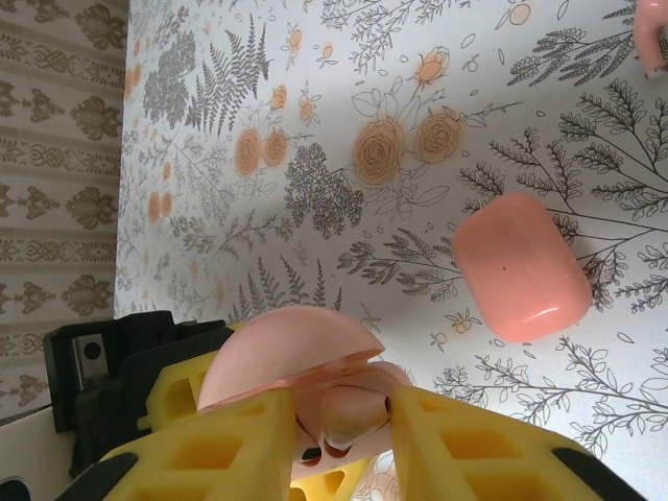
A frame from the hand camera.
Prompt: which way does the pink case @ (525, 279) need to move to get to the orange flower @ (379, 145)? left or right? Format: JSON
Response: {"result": "left"}

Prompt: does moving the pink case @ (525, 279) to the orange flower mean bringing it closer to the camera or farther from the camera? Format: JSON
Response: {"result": "farther"}

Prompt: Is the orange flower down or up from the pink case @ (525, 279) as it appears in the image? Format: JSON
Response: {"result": "up"}

